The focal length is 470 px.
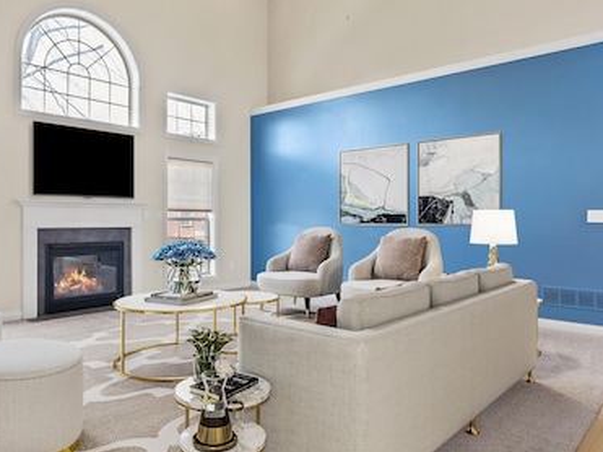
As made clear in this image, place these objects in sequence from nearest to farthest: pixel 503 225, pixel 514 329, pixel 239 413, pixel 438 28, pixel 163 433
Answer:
1. pixel 239 413
2. pixel 163 433
3. pixel 514 329
4. pixel 503 225
5. pixel 438 28

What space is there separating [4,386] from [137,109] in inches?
190

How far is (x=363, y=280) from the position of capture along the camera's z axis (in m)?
5.13

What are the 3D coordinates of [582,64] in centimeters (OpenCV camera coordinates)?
(273, -158, 482)

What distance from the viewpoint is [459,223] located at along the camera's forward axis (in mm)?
5634

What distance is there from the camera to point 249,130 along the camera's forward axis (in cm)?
777

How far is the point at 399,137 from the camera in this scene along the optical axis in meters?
6.13

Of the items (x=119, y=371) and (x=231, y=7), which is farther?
(x=231, y=7)

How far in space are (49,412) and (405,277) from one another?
3.73m

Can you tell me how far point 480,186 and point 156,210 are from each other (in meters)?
4.07

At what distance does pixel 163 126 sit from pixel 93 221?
169cm

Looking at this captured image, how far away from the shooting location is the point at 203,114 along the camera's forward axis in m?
7.18

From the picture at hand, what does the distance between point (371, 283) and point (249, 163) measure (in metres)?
3.74

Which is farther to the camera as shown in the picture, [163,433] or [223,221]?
[223,221]

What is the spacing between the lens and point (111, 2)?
5.76 meters

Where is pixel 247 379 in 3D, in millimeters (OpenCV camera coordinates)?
(-207, 577, 1731)

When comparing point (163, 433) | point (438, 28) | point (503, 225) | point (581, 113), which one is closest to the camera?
point (163, 433)

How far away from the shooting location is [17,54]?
4.84 meters

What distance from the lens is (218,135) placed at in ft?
23.7

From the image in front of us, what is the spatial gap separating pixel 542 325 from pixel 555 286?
0.43 m

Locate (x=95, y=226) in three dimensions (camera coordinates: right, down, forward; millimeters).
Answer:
(-2527, 12, 5487)

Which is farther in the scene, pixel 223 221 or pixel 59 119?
pixel 223 221

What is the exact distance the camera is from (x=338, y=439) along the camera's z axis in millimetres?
1657
